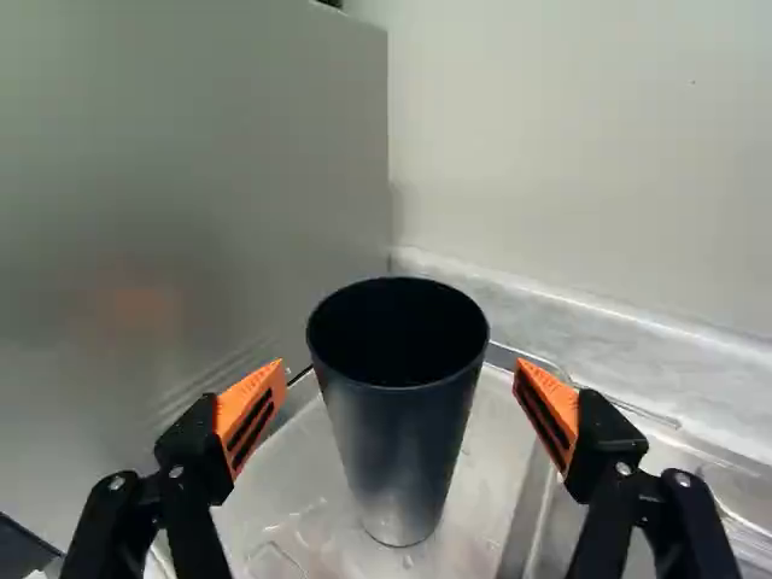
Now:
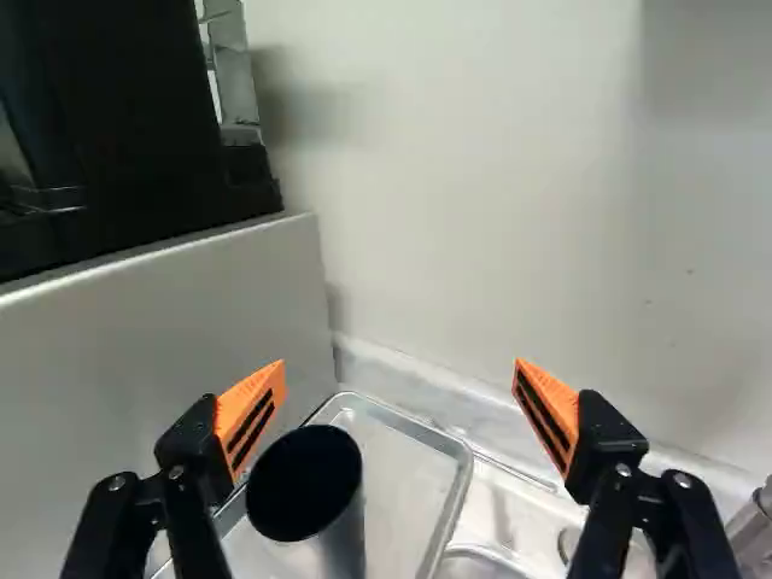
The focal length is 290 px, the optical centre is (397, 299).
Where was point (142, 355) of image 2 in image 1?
[161, 128]
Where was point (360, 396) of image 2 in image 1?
hidden
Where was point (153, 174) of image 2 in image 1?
out of view
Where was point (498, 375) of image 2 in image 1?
[610, 280]
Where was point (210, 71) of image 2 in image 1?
out of view
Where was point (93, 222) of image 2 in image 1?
out of view
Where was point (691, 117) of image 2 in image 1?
out of view
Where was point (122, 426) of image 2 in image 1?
[128, 237]
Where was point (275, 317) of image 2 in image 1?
[334, 167]
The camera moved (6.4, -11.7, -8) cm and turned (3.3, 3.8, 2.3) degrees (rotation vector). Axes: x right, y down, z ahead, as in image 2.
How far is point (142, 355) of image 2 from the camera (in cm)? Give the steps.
Same point in image 1: (161, 128)
Lens distortion: small
Without the rotation = (161, 128) rotated by (-3.3, -3.8, -2.3) degrees = (129, 151)
Parallax in y = 151 - 355 = -204 px
Pixels from centre = 151 - 299 = -148 px
Depth = (focal length × move down - pixels from centre × move ahead) / parallax = (290 × (-11.7) - (-148) × (-8)) / (-204) = (-3393 - 1184) / (-204) = -4577 / (-204) = 22.4 cm
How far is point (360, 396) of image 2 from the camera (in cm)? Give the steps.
Same point in image 1: hidden, so can't triangulate
Depth by eye ≈ 48.2 cm
